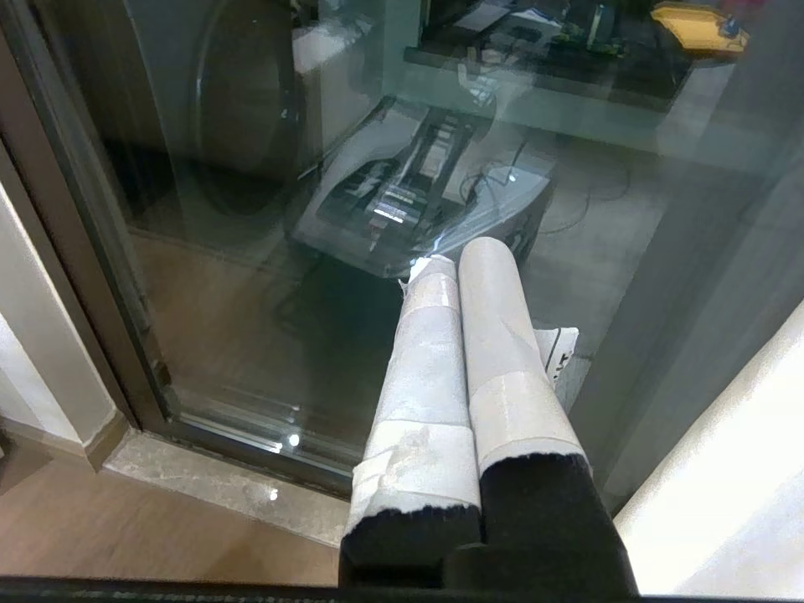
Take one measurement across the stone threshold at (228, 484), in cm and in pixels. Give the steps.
Physical size ≈ 7.2 cm
Opposite edges: (222, 505), (235, 466)
Size in the image = √((235 - 222)² + (505 - 466)²) = 41 px
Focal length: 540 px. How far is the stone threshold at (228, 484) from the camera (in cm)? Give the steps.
Depth = focal length × physical size / size in the image = 540 × 7.2 / 41 = 94.8 cm
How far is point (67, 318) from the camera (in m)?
0.851
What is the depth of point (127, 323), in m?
0.845
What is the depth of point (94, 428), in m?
0.982
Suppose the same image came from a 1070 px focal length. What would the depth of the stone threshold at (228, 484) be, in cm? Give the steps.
Depth = focal length × physical size / size in the image = 1070 × 7.2 / 41 = 187.9 cm
